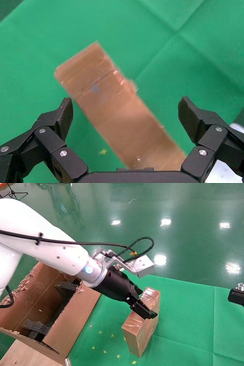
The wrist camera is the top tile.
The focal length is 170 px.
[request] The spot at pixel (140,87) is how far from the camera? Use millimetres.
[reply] Maybe 381 millimetres.
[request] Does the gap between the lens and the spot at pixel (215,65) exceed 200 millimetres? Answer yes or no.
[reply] Yes
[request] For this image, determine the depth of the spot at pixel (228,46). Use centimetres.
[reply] Approximately 42.5 centimetres.
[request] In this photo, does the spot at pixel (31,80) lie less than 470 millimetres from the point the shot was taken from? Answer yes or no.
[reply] Yes
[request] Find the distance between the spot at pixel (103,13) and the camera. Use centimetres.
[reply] Estimated at 37.3 centimetres.
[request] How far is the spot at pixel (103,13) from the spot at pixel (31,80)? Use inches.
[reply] Close to 8.5 inches.
